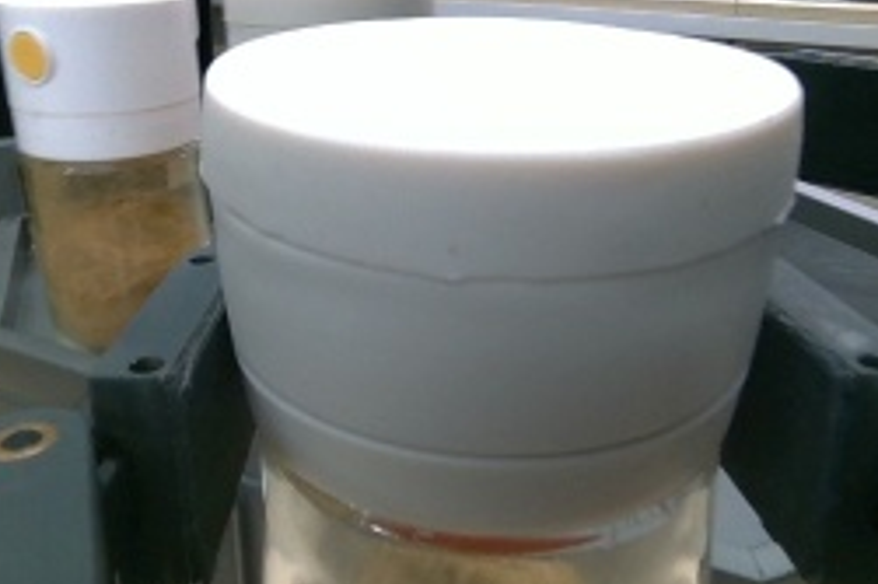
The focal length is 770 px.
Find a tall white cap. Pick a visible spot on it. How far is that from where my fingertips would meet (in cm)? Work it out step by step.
Where the fingertips would meet: at (463, 290), depth ≈ 11.2 cm
Tall white cap: at (99, 61), depth ≈ 22.7 cm
Ahead = object depth − fingertip depth = 22.7 − 11.2 = 11.5 cm
Right of the fingertips ≈ -9.9 cm
Down from the fingertips ≈ -6.2 cm
Distance = √(ahead² + right² + down²) = √(11.5² + (-9.9)² + (-6.2)²) = 16.4 cm
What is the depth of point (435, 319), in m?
0.061
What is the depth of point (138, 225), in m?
0.249
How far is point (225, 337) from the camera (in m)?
0.085
